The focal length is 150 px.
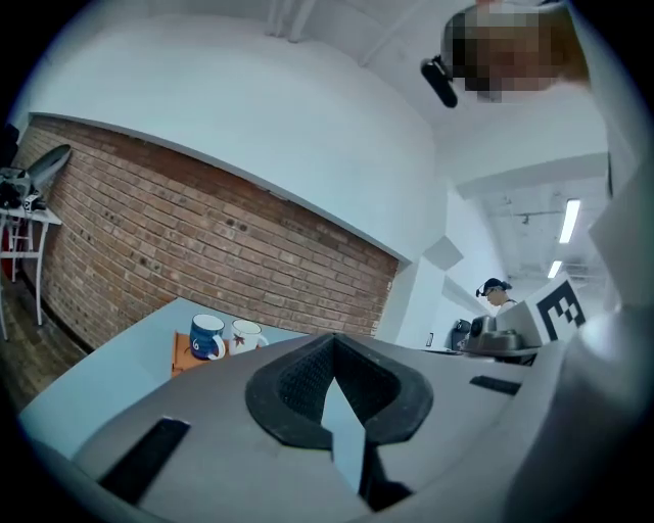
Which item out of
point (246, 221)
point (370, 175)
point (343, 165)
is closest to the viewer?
point (246, 221)

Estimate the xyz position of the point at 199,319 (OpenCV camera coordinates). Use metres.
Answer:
(-0.293, 0.133, 0.277)

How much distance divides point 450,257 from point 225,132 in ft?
5.238

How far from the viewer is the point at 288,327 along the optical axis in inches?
31.45

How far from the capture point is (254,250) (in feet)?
2.379

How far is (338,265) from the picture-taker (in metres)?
0.921

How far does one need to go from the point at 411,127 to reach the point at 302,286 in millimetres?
1656

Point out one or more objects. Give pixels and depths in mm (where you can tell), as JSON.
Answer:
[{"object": "person", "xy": [498, 295]}, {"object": "blue cup", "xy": [207, 336], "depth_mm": 255}]

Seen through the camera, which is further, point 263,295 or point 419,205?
point 419,205

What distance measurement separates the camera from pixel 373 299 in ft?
3.417

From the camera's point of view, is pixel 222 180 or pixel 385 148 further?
pixel 385 148

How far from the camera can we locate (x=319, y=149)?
2.304 ft

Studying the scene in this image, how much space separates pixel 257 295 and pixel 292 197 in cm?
52.0

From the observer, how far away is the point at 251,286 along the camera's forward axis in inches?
28.33

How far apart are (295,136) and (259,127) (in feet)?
0.620

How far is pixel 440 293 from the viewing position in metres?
1.100

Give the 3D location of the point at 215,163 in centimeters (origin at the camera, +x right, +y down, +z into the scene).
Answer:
(-53.7, -45.8, 55.8)

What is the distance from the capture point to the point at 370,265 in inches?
40.24
